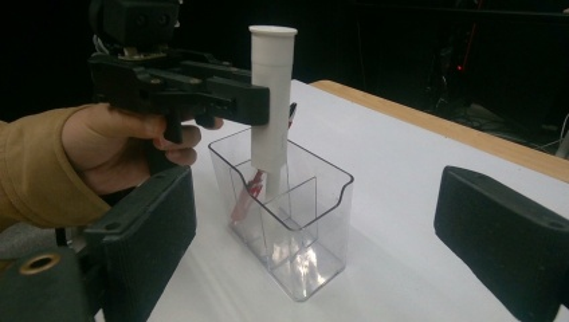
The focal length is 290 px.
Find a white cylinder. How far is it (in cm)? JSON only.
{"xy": [271, 36], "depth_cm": 15.7}
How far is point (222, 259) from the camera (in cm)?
28.5
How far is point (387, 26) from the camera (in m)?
1.54
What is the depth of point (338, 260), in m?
0.25
